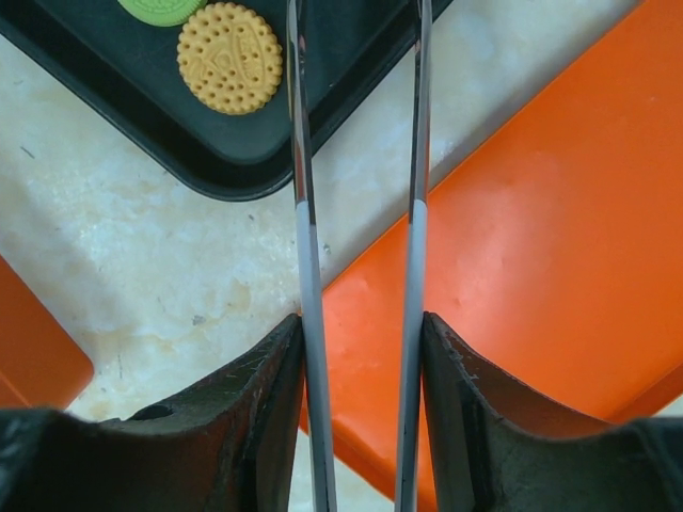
If a printed copy of the photo were rotated by 180 degrees twice, where would the black tray at 108,53 be, right or left?
=> left
When laying out callouts, which side of the orange cookie at 231,50, right or left, is nearer the gripper?
=> right
As the camera sees it, are both 'the gripper isn't left of the orange cookie at 231,50' and 'the orange cookie at 231,50 isn't right of the gripper' true?
=> yes
